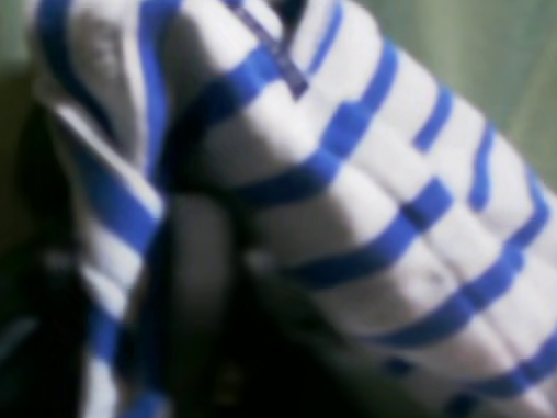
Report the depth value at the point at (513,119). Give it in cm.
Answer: Approximately 16.1 centimetres
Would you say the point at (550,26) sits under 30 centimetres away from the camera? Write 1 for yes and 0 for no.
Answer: 1
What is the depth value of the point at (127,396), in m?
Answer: Approximately 0.094 metres
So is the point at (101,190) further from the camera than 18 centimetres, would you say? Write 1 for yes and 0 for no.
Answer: 0
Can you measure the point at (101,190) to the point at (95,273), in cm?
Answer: Approximately 1.4 centimetres
